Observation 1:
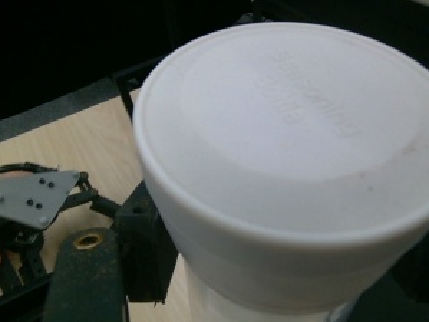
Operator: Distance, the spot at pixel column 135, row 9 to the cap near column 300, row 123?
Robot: ~142 centimeters
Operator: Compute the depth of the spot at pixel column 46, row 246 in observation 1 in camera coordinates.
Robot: ~37 centimeters
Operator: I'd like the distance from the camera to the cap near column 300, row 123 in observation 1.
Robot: ~5 centimeters
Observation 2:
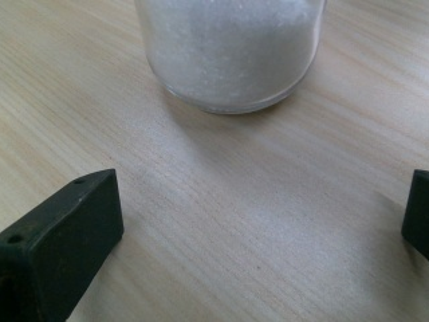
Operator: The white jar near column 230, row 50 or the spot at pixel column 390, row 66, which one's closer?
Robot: the white jar near column 230, row 50
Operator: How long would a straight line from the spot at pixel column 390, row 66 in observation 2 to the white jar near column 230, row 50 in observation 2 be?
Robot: ~11 centimeters
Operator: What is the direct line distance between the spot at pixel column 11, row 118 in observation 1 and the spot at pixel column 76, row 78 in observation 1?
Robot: ~34 centimeters
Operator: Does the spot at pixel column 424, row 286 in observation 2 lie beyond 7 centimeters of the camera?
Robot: yes
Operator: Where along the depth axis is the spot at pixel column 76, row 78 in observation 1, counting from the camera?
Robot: ~137 centimeters
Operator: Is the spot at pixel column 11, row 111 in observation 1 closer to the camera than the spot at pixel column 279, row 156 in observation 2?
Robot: no
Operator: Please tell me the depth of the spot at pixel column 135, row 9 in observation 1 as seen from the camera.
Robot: ~129 centimeters
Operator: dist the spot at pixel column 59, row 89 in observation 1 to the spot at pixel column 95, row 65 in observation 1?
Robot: ~18 centimeters
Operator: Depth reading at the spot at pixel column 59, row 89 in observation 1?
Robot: ~137 centimeters
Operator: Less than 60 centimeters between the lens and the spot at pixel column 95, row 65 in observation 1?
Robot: no
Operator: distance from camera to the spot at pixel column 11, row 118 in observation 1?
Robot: ~143 centimeters
